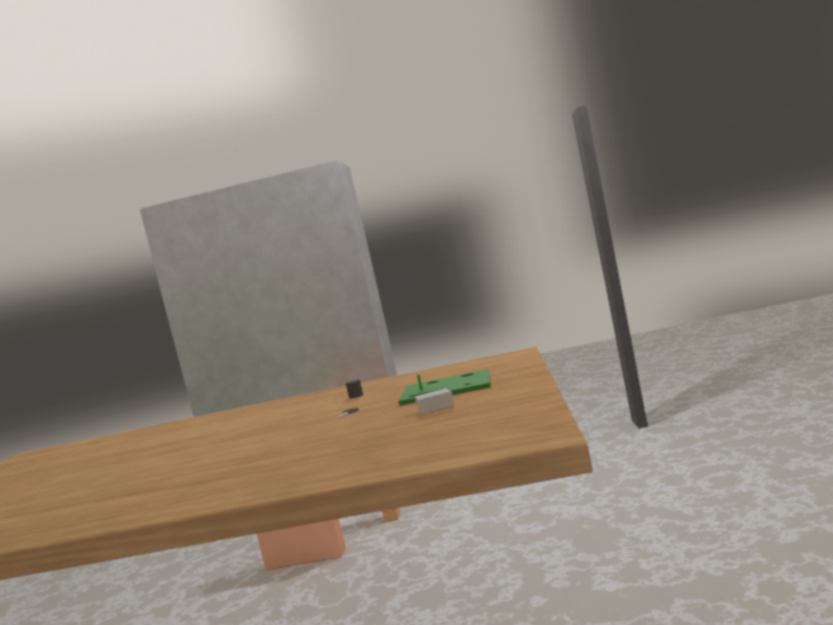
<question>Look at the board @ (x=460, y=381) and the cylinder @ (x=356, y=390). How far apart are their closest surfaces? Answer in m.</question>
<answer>0.09 m</answer>
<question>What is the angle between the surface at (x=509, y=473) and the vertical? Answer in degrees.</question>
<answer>0°</answer>
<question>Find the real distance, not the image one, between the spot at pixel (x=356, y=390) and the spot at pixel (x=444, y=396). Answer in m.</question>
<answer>0.29 m</answer>
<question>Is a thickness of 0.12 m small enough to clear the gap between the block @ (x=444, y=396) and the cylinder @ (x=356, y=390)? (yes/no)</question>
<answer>yes</answer>
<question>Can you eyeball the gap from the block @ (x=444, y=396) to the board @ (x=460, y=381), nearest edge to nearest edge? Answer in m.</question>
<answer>0.05 m</answer>
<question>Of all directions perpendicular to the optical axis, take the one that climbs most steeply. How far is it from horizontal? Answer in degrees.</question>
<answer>86°</answer>
